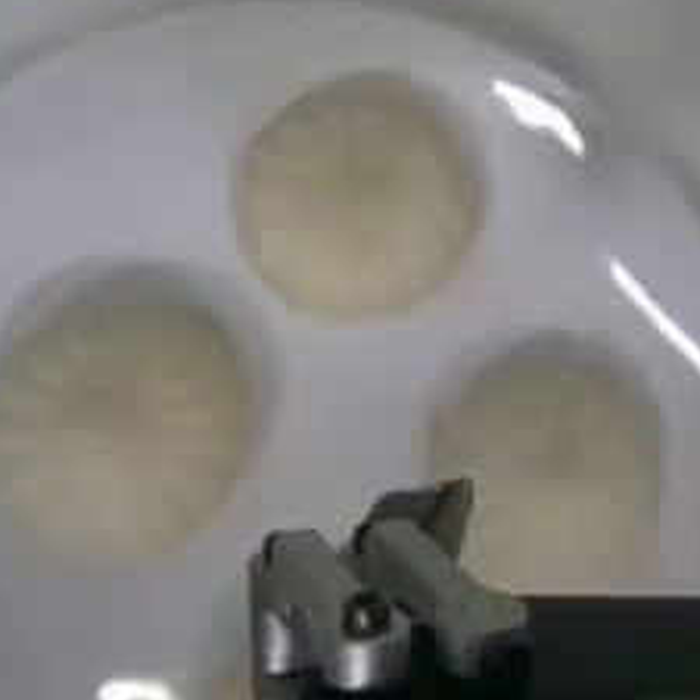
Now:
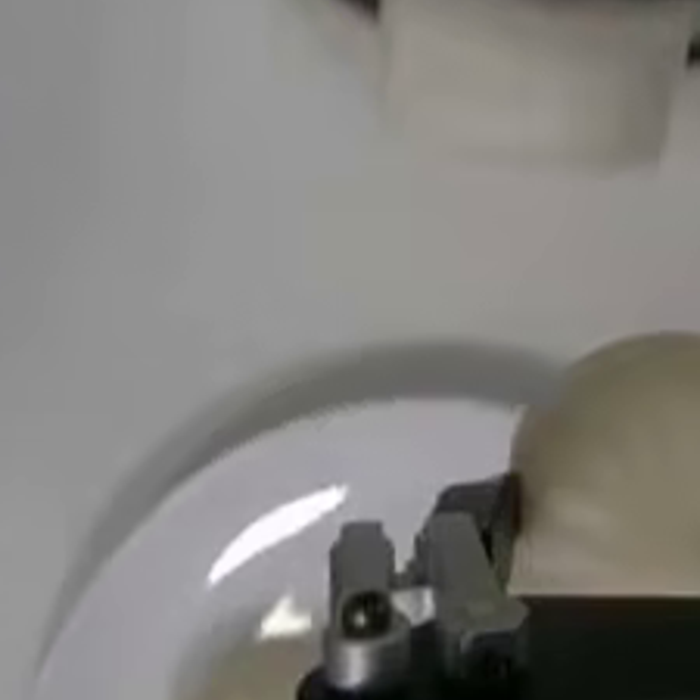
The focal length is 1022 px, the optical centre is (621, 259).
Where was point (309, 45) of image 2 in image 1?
out of view
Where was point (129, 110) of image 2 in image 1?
out of view
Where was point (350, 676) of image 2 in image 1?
on the gripper
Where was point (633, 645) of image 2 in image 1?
on the gripper
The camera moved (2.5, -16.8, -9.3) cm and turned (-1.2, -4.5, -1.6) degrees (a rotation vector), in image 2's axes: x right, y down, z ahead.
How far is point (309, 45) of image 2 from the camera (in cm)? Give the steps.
Match in image 1: out of view, so can't triangulate
Depth ≈ 47.1 cm
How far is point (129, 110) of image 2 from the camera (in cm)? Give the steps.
Match in image 1: out of view, so can't triangulate
Depth ≈ 45.7 cm
